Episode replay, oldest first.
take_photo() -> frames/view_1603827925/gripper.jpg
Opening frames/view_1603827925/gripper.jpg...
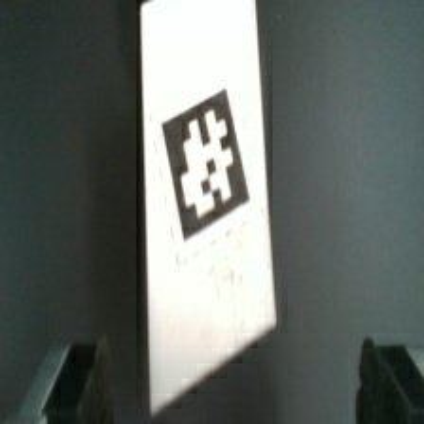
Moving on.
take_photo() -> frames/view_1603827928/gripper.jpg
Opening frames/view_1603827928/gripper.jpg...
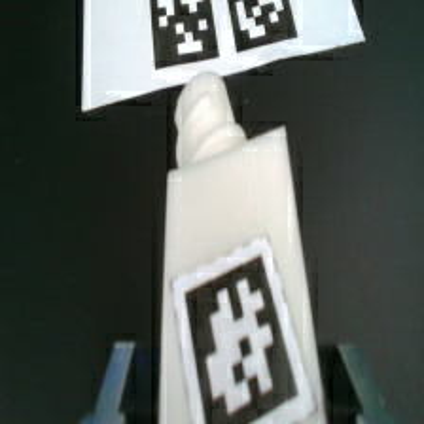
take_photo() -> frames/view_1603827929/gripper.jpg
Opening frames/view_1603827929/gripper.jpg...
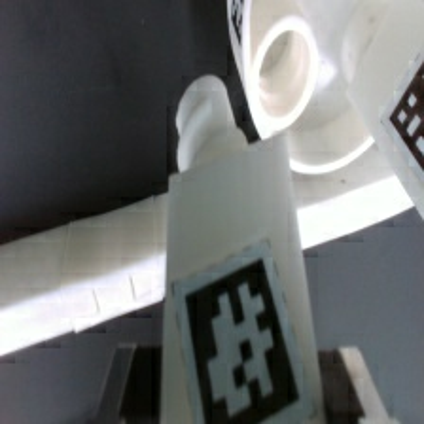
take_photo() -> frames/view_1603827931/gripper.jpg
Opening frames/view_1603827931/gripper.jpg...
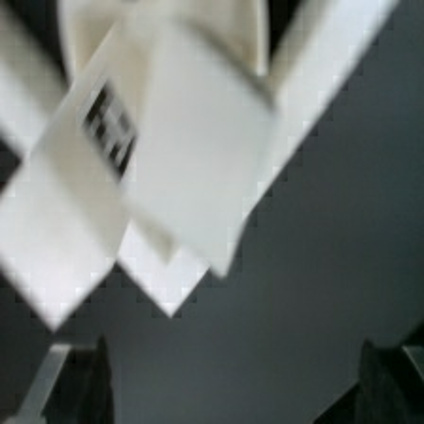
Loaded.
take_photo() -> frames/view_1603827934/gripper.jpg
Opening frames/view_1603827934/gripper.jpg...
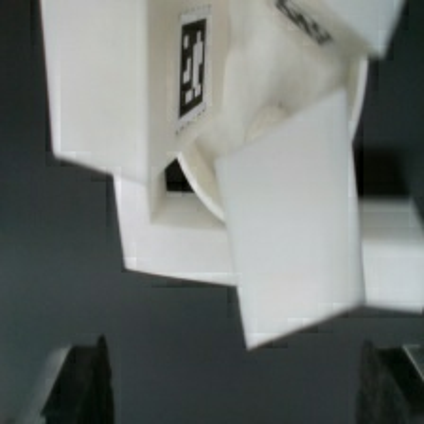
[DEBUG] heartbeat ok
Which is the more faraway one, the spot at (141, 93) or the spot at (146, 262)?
The spot at (146, 262) sits farther back.
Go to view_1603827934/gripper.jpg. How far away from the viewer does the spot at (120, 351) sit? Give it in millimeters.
I'd estimate 252 mm.
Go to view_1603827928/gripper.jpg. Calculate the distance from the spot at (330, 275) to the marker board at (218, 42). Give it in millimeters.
approx 125 mm
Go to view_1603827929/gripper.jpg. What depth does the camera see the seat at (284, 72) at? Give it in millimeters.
157 mm or so.
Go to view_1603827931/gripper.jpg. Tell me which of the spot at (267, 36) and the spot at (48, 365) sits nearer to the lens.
The spot at (48, 365) is nearer the lens.
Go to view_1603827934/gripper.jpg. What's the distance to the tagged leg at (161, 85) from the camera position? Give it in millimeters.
Close to 101 mm.
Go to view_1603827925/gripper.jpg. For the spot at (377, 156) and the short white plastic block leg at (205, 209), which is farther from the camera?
Probably the spot at (377, 156).
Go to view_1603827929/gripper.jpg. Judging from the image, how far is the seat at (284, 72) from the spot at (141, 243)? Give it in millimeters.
95 mm
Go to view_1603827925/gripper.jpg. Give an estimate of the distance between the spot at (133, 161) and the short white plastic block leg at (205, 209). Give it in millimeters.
I get 48 mm.
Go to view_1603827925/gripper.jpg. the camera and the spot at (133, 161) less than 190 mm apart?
Yes
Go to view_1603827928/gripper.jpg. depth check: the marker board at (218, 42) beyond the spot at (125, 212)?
Yes
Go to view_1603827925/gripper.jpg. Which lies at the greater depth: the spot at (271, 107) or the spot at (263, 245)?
It's the spot at (271, 107).
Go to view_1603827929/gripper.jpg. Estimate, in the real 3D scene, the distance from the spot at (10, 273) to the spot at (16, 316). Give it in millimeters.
Looks like 17 mm.
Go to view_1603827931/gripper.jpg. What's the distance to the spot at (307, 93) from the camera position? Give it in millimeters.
157 mm.
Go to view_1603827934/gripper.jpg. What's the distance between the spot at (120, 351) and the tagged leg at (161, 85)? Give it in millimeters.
Approximately 187 mm.
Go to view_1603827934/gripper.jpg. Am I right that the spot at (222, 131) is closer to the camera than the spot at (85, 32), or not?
No
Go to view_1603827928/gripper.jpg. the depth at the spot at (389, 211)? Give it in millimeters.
Maybe 186 mm.
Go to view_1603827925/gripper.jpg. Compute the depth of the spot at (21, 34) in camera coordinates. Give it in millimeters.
Approximately 119 mm.
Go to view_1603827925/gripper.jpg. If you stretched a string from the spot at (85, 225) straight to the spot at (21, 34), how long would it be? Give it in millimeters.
Roughly 51 mm in a straight line.
